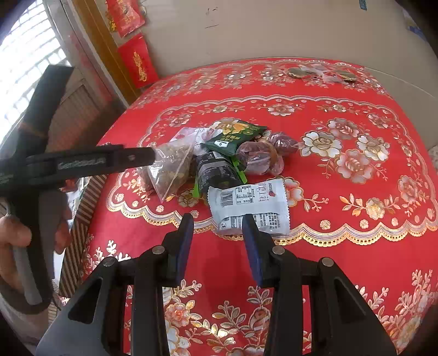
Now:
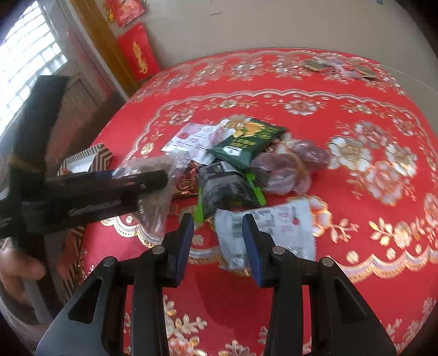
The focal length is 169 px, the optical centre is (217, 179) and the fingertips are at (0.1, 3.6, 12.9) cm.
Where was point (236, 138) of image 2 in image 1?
[225, 135]
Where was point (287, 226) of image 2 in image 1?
[264, 196]
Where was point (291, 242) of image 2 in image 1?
[268, 209]
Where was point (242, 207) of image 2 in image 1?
[229, 186]
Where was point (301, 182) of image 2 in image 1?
[275, 164]
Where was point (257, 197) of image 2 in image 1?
[241, 177]
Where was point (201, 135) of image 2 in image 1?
[196, 135]
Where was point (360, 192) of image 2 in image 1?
[329, 173]
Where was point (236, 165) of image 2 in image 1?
[224, 154]
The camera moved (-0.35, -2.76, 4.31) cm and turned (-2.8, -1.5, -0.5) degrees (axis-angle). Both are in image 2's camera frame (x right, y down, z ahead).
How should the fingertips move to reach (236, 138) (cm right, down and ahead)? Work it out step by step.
Match in image 1: (225, 135)
Lens distortion: small
Corrected for the turn = (225, 135) rotated by (2.8, 1.5, 0.5) degrees = (230, 126)
Parallax in y = 126 - 138 = -12 px
Pixels from centre = 126 - 179 = -53 px
Depth = (focal length * move down - pixels from centre * move ahead) / parallax = (169 * (-2.76) - (-53) * 4.31) / (-12) = (-466.44 - (-228.43)) / (-12) = -238.01 / (-12) = 19.8 cm
Right of the camera = (x - centre x) * depth / focal length = (236 - 217) * 19.8 / 169 = 2.2 cm
Down from the camera = (y - centre y) * depth / focal length = (138 - 179) * 19.8 / 169 = -4.8 cm
Offset = (right, down, depth) - fingertips = (2.2, -4.8, 19.8) - (0.1, 3.6, 12.9) = (2.1, -8.4, 6.9) cm
If I closed now, would that point be between the fingertips? no
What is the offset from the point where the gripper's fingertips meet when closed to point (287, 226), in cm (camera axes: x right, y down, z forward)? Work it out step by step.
Match in image 1: (264, 196)
Lens distortion: small
Corrected for the turn = (264, 196) rotated by (2.8, 1.5, 0.5) degrees = (269, 188)
Parallax in y = 188 - 226 = -38 px
Pixels from centre = 188 - 179 = 9 px
Depth = (focal length * move down - pixels from centre * move ahead) / parallax = (169 * (-2.76) - 9 * 4.31) / (-38) = (-466.44 - 38.79) / (-38) = -505.23 / (-38) = 13.3 cm
Right of the camera: about 6.1 cm
Down from the camera: about 4.1 cm
Offset = (right, down, depth) - fingertips = (6.1, 4.1, 13.3) - (0.1, 3.6, 12.9) = (6.0, 0.5, 0.4) cm
If I closed now, would that point be between the fingertips? no
